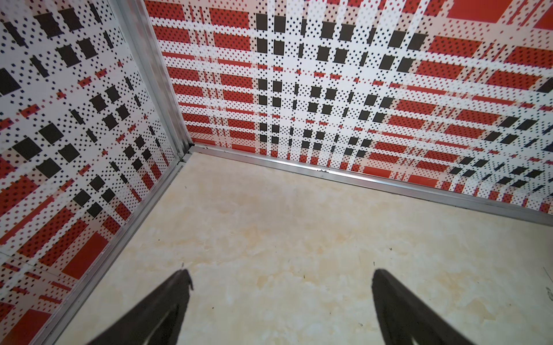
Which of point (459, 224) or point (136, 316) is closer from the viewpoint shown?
point (136, 316)

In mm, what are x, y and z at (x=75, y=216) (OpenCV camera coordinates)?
(-336, 71, 317)

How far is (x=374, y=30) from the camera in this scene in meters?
0.306

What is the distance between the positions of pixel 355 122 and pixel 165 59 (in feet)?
1.366

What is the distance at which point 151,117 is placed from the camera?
1.425 feet

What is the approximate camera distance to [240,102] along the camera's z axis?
17.27 inches

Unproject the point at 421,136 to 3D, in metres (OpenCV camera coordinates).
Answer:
(0.307, -0.070, 0.423)

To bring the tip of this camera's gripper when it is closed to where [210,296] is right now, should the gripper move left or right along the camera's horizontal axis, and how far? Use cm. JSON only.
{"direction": "left", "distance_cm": 10.8}

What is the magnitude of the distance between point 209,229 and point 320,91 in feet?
1.094

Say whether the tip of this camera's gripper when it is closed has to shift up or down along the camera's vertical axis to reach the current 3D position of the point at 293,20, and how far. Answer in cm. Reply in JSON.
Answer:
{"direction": "up", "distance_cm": 27.9}

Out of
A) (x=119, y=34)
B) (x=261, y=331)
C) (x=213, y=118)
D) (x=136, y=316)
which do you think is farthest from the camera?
(x=213, y=118)

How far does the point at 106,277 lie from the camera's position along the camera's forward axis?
307 millimetres

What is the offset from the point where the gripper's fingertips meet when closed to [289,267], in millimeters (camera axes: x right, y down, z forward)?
(16, 104, 240)

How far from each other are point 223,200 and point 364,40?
1.236 feet

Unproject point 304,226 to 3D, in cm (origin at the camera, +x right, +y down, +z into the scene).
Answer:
(4.8, 10.4, 38.4)

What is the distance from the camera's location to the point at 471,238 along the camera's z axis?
389 millimetres

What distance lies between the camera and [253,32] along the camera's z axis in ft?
1.102

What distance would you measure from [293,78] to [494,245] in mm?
503

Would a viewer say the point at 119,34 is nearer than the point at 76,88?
No

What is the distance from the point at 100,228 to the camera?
1.194 ft

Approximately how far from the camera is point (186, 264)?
327 millimetres

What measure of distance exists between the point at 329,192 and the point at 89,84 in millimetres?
465

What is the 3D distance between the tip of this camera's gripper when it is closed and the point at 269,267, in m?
0.260

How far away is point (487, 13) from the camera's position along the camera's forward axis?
10.58 inches

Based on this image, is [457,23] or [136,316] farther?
[457,23]

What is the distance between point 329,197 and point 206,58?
36.8 centimetres

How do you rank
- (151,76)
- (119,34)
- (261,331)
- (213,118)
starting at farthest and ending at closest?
(213,118), (151,76), (119,34), (261,331)
